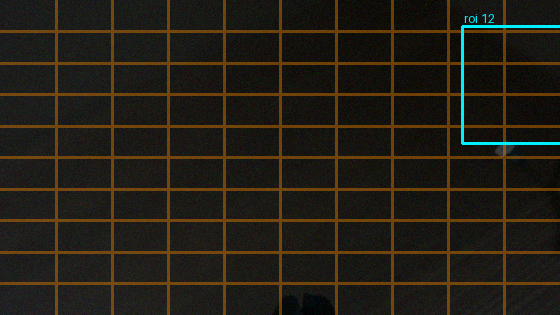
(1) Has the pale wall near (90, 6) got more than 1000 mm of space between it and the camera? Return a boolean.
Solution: False
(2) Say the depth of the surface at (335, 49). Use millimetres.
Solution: Approx. 715 mm
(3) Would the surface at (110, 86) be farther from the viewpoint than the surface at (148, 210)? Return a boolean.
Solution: True
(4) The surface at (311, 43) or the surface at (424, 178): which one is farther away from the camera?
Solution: The surface at (311, 43)
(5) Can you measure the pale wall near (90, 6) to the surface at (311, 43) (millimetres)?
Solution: Approx. 345 mm
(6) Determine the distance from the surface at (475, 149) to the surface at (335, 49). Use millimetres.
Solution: Approx. 289 mm
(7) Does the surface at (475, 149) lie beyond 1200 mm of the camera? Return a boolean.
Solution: False
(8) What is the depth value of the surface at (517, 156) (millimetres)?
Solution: Approx. 535 mm
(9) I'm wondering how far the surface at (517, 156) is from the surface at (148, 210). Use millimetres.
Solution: Approx. 502 mm
